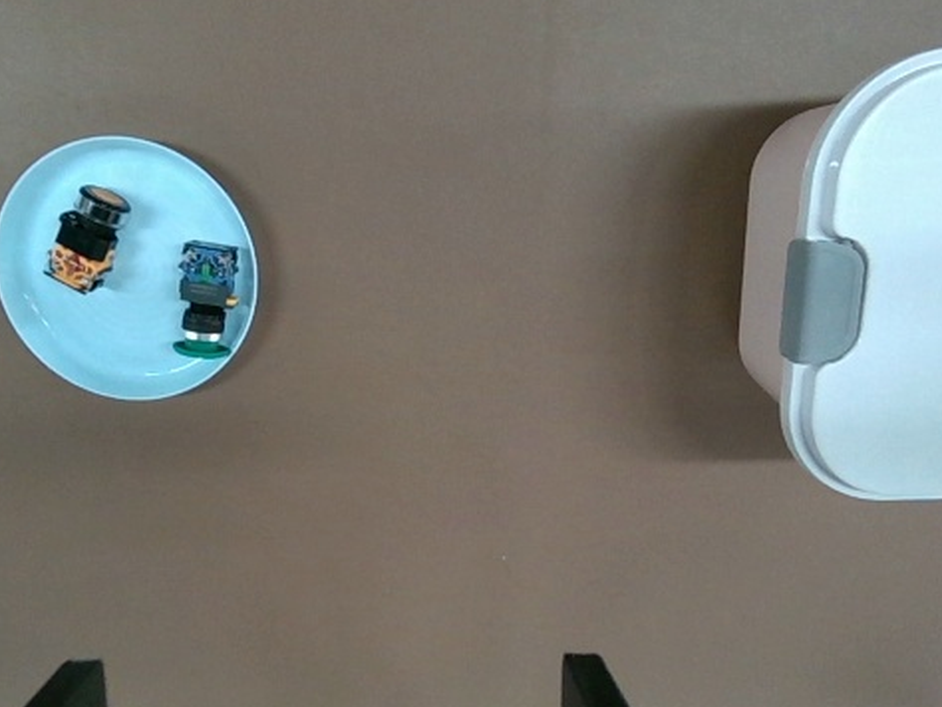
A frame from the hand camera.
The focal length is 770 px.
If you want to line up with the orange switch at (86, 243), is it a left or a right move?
left
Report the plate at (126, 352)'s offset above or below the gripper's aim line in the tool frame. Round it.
up 5 cm
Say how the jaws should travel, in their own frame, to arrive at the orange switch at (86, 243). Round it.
left 19 cm, then up 12 cm, then forward 36 cm
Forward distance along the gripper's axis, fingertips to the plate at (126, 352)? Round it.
41 cm
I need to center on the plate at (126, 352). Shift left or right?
left
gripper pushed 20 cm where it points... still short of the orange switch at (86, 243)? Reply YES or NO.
YES
